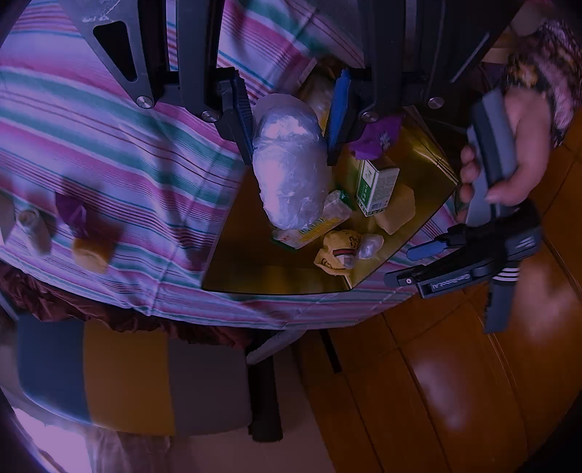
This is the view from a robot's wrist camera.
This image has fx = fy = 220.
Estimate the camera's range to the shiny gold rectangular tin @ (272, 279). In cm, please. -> 32.2 centimetres.
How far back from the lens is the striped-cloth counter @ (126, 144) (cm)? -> 15.4 centimetres.
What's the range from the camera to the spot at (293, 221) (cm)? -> 12.0 centimetres.
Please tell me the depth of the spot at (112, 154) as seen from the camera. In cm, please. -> 15.3 centimetres.
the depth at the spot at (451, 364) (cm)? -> 56.9 centimetres.
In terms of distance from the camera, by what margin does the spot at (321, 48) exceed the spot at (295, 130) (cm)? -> 5.4 centimetres.
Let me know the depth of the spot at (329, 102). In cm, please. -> 15.3 centimetres.
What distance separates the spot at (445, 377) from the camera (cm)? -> 56.0 centimetres.
